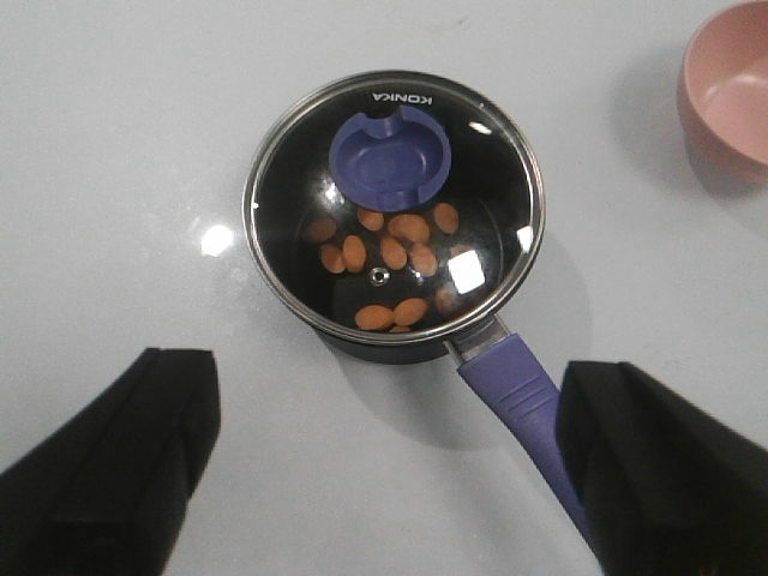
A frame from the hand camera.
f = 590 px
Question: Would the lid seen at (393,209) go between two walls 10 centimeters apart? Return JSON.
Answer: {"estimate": false}

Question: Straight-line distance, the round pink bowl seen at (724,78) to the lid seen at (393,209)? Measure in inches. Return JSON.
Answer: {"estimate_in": 12}

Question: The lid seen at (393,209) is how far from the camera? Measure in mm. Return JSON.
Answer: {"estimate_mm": 289}

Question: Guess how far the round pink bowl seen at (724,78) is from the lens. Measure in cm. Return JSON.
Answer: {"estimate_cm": 43}

